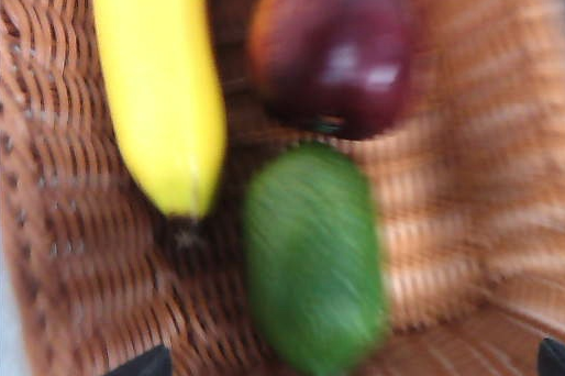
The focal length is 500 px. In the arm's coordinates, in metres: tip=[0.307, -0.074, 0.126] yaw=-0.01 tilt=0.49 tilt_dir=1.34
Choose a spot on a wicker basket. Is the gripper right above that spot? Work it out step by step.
Wicker basket: pixel (491, 192)
Going straight down, the gripper lands at: (345, 341)
Error right in the picture ≈ 0.063 m
Error up in the picture ≈ 0.057 m
Picture right, in the arm's axes = (cos(yaw), sin(yaw)) = (cos(-0.01), sin(-0.01)) = (1.000, -0.010)
Picture up, in the arm's axes = (-sin(yaw), cos(yaw)) = (0.010, 1.000)
Move = error right × picture right + error up × picture up = 0.063 × (1.000, -0.010) + 0.057 × (0.010, 1.000) = (0.064, 0.056) m
Goal = tip + move = (0.307, -0.074) + (0.064, 0.056) = (0.371, -0.018) m
Length of the move = √(0.064² + 0.056²) = 0.085 m
Lined up (within 0.02 m)? 0.085 ≥ 0.02, so no
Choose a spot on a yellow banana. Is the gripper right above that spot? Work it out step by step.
Yellow banana: pixel (162, 83)
Going straight down, the gripper lands at: (345, 341)
Error right in the picture ≈ -0.062 m
Error up in the picture ≈ 0.087 m
Picture right, in the arm's axes = (cos(yaw), sin(yaw)) = (cos(-0.01), sin(-0.01)) = (1.000, -0.010)
Picture up, in the arm's axes = (-sin(yaw), cos(yaw)) = (0.010, 1.000)
Move = error right × picture right + error up × picture up = -0.062 × (1.000, -0.010) + 0.087 × (0.010, 1.000) = (-0.061, 0.088) m
Goal = tip + move = (0.307, -0.074) + (-0.061, 0.088) = (0.246, 0.014) m
Length of the move = √((-0.061)² + 0.088²) = 0.107 m
Lined up (within 0.02 m)? 0.107 ≥ 0.02, so no
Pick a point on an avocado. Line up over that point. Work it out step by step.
Avocado: pixel (314, 262)
Going straight down, the gripper lands at: (345, 341)
Error right in the picture ≈ -0.010 m
Error up in the picture ≈ 0.026 m
Picture right, in the arm's axes = (cos(yaw), sin(yaw)) = (cos(-0.01), sin(-0.01)) = (1.000, -0.010)
Picture up, in the arm's axes = (-sin(yaw), cos(yaw)) = (0.010, 1.000)
Move = error right × picture right + error up × picture up = -0.010 × (1.000, -0.010) + 0.026 × (0.010, 1.000) = (-0.010, 0.026) m
Goal = tip + move = (0.307, -0.074) + (-0.010, 0.026) = (0.297, -0.048) m
Length of the move = √((-0.010)² + 0.026²) = 0.028 m
Lined up before moving (within 0.02 m)? 0.028 ≥ 0.02, so no
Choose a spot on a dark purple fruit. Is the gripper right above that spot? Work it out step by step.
Dark purple fruit: pixel (332, 48)
Going straight down, the gripper lands at: (345, 341)
Error right in the picture ≈ -0.005 m
Error up in the picture ≈ 0.095 m
Picture right, in the arm's axes = (cos(yaw), sin(yaw)) = (cos(-0.01), sin(-0.01)) = (1.000, -0.010)
Picture up, in the arm's axes = (-sin(yaw), cos(yaw)) = (0.010, 1.000)
Move = error right × picture right + error up × picture up = -0.005 × (1.000, -0.010) + 0.095 × (0.010, 1.000) = (-0.004, 0.095) m
Goal = tip + move = (0.307, -0.074) + (-0.004, 0.095) = (0.303, 0.021) m
Length of the move = √((-0.004)² + 0.095²) = 0.095 m
Lined up (within 0.02 m)? 0.095 ≥ 0.02, so no
